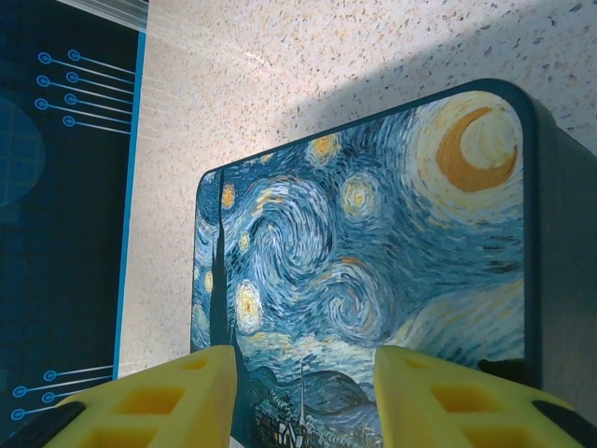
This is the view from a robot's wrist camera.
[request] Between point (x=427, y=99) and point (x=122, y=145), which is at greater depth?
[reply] point (x=122, y=145)
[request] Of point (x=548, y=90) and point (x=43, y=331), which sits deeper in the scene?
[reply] point (x=43, y=331)
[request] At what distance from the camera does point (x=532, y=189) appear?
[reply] 0.076m
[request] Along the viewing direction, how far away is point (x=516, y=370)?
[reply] 0.075m
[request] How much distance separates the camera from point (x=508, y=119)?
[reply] 0.080m
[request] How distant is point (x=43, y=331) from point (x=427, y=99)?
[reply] 0.714m
